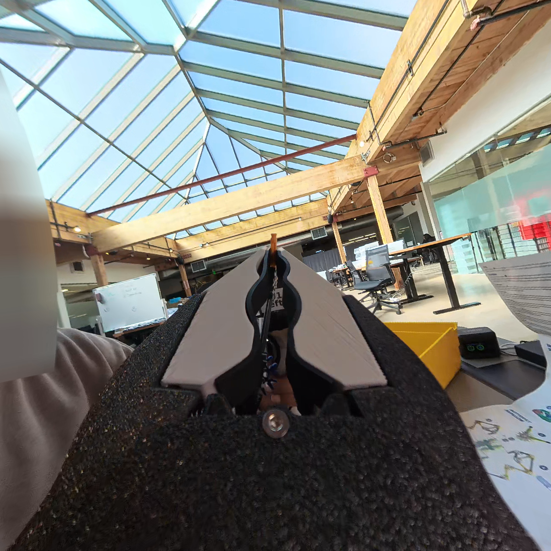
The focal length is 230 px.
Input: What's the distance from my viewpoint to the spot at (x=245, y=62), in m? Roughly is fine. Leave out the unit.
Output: 4.5
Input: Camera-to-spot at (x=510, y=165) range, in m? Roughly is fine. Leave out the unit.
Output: 3.7
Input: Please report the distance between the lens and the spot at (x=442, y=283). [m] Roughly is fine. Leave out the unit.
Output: 4.9
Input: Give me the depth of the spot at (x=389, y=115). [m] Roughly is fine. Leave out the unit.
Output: 4.3
